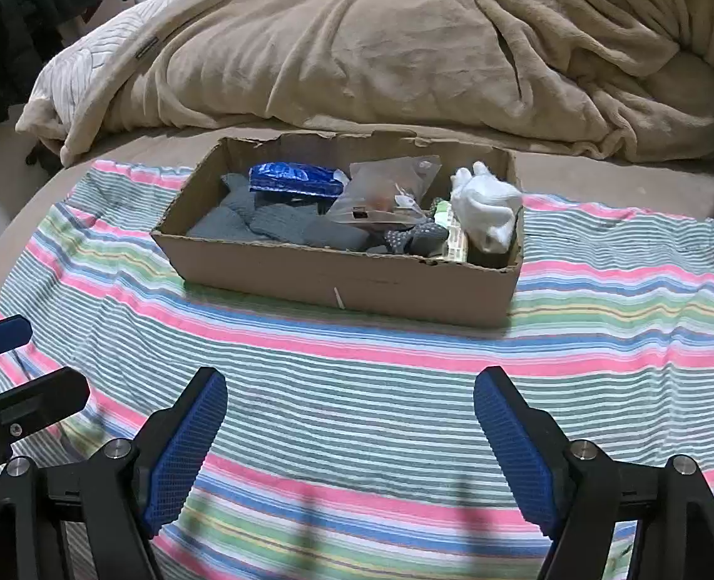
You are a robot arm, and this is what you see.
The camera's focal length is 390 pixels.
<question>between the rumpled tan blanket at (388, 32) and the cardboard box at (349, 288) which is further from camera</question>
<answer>The rumpled tan blanket</answer>
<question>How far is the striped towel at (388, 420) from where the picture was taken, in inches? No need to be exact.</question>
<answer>9 inches</answer>
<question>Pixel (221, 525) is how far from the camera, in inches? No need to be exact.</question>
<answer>8 inches</answer>
